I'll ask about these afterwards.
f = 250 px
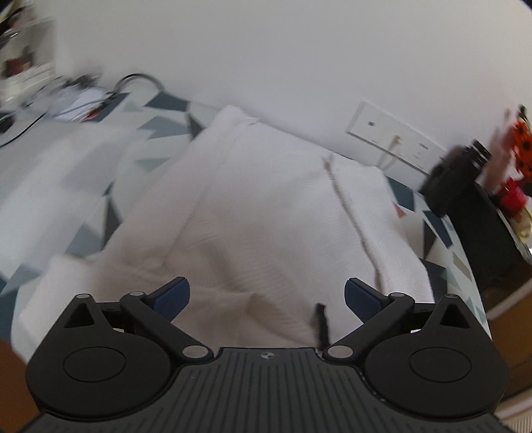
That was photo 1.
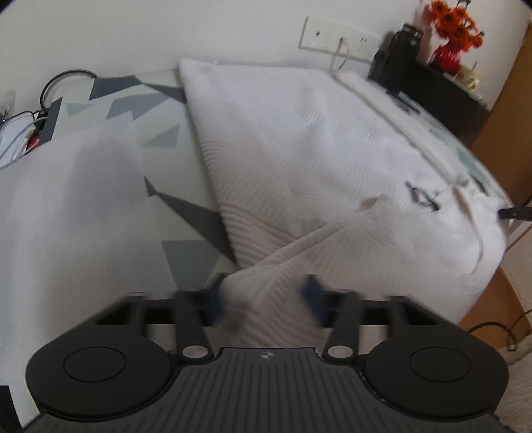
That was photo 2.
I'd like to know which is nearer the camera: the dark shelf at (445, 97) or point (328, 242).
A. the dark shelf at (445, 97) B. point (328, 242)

B

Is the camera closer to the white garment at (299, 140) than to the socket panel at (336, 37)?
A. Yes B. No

A

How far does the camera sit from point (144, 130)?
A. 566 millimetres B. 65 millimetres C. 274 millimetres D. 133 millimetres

C

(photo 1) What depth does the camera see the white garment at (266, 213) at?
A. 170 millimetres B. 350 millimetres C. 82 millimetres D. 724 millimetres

B

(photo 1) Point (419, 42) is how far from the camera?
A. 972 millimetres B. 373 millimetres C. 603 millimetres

B

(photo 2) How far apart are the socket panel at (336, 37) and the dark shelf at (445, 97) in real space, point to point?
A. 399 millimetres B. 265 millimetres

A

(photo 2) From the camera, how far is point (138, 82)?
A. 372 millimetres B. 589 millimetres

A

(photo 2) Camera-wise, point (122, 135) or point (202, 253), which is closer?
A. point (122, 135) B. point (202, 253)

B

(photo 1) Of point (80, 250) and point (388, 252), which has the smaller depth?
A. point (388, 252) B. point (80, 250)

B

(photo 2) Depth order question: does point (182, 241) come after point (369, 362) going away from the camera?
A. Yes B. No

A

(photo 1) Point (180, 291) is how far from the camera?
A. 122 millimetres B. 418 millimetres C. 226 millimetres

A

